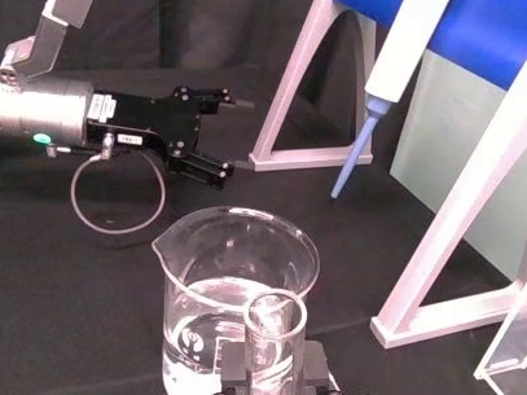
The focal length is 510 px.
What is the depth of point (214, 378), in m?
0.299
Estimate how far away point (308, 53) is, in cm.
56.1
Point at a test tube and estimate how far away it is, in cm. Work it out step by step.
Location: (276, 314)
Opposite edges: (247, 375), (301, 375)
Size in pixels = 301 − 247 = 54 px
Physical size ≈ 1.5 cm
Depth = focal length × physical size / size in pixels = 510 × 1.5 / 54 = 14.2 cm
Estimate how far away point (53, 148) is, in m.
0.476
